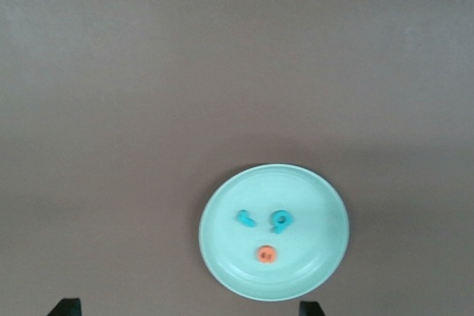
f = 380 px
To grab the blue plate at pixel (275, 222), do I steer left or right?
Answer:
Right.
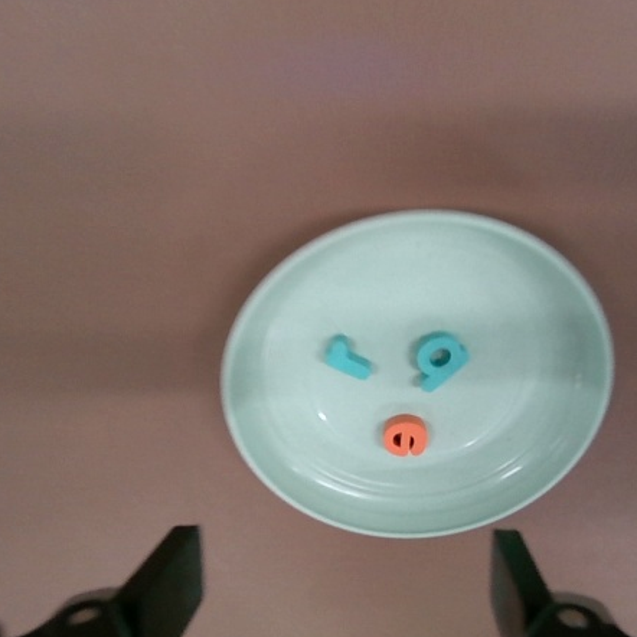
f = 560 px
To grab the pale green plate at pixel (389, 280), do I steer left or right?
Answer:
Right.
